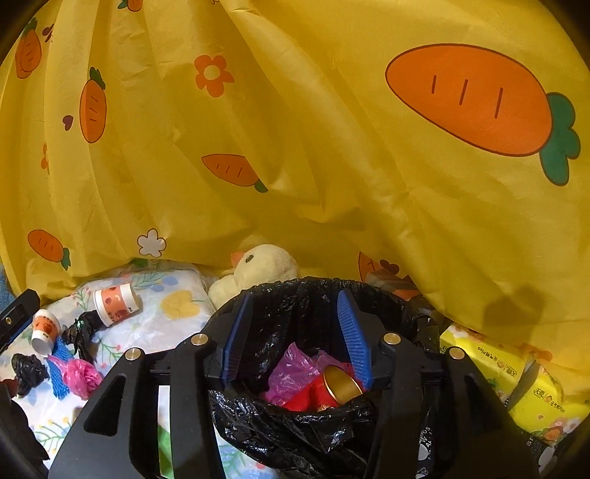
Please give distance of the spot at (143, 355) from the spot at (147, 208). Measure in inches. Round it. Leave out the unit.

17

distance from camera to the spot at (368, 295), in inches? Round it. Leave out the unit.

12

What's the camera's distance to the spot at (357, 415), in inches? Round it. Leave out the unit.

5

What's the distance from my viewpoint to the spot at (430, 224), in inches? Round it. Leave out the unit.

9

